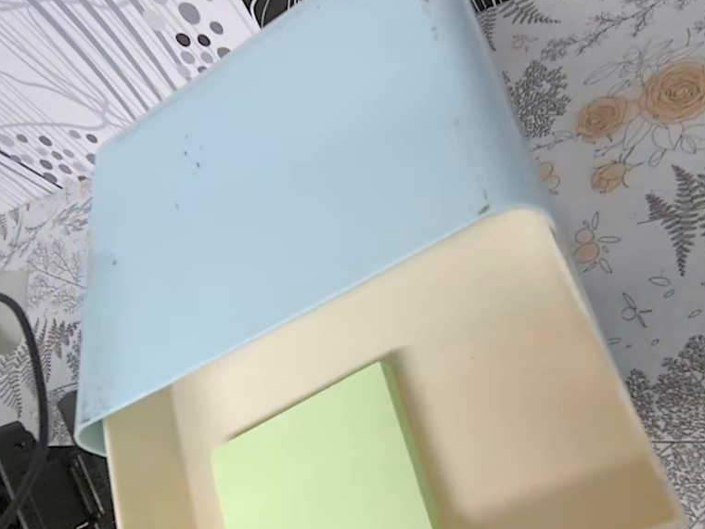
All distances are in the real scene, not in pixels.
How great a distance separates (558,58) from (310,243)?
26.6 centimetres

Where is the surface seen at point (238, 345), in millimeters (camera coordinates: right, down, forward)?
(-36, 25, 202)

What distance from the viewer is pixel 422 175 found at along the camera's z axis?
0.641 ft

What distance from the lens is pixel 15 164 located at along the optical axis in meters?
0.66

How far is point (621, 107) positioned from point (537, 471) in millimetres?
247

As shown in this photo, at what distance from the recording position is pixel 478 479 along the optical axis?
18.9cm

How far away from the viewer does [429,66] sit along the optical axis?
21.4cm

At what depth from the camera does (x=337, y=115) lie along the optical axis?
0.23 meters

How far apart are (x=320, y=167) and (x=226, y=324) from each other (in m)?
0.06

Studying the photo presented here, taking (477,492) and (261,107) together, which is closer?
(477,492)

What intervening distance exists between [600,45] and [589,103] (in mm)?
39

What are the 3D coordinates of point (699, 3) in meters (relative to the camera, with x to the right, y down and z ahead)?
(0.198, -0.135, 0.365)

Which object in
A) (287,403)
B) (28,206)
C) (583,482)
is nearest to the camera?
(583,482)

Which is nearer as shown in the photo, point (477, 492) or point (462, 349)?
point (477, 492)

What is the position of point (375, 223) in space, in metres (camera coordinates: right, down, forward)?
(0.008, -0.010, 0.196)

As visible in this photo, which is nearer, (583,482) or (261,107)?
(583,482)

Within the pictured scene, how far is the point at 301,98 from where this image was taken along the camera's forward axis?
0.787 feet

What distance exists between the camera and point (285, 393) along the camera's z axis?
23.6cm

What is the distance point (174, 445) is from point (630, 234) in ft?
0.79

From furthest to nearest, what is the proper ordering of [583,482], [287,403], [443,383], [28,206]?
[28,206] > [287,403] > [443,383] > [583,482]

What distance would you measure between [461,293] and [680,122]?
197mm

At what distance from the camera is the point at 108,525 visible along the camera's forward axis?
25.0 centimetres

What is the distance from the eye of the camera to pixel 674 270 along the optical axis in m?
0.30
